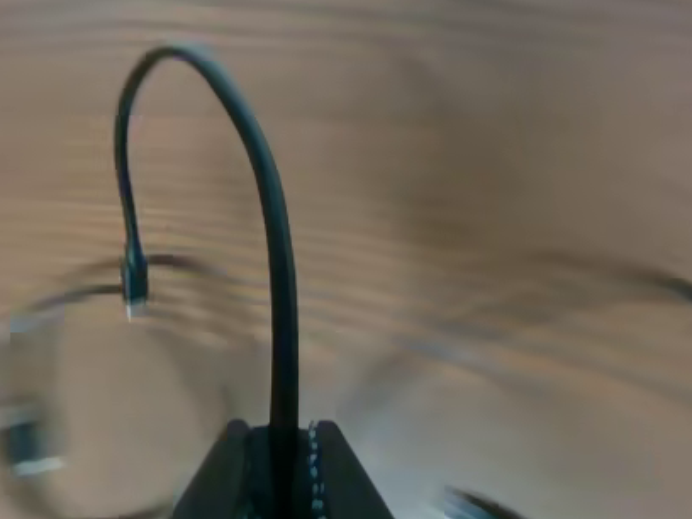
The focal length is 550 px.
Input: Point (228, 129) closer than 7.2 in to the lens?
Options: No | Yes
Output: No
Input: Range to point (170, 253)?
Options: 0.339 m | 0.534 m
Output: 0.339 m
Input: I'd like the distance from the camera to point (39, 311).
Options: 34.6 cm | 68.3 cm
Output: 34.6 cm
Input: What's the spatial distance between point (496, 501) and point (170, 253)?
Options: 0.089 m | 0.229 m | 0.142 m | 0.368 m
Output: 0.229 m
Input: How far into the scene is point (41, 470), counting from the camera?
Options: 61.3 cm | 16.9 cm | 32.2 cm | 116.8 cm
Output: 32.2 cm
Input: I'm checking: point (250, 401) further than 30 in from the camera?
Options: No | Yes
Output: No
